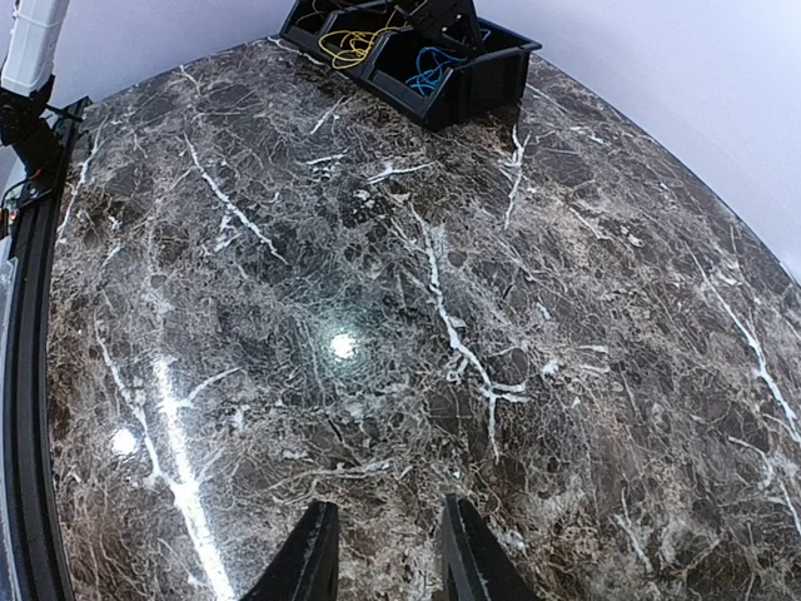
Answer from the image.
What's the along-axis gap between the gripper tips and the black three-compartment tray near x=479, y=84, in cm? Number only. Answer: 41.2
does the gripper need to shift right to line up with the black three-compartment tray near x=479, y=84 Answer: Yes
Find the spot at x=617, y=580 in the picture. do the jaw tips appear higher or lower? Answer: Higher
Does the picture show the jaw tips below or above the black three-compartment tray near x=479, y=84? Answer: Below
